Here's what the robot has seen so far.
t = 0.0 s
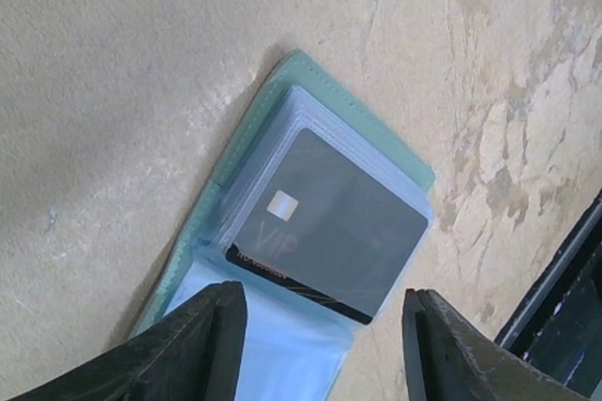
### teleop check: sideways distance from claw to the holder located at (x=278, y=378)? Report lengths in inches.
left: 0.9 in

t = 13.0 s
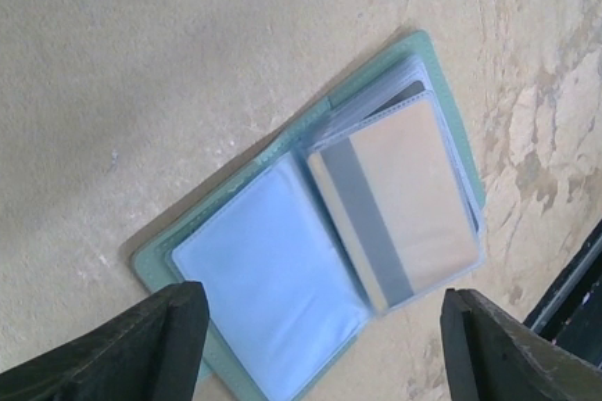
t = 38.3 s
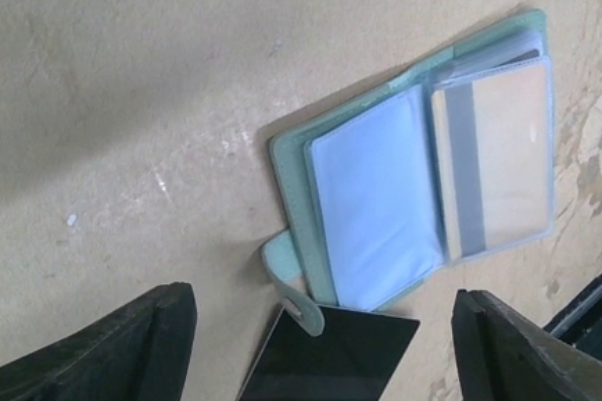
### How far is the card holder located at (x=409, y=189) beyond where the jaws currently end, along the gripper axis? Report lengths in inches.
3.9 in

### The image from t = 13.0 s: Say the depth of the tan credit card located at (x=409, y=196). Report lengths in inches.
10.0 in

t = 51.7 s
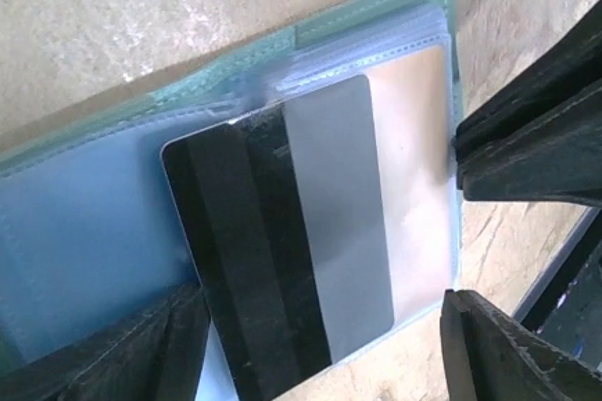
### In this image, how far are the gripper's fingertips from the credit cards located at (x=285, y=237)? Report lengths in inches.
0.7 in

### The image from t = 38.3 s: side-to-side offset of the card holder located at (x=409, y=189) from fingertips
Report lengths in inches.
right: 1.3 in

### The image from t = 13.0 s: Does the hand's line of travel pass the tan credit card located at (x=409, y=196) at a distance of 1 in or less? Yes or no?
no

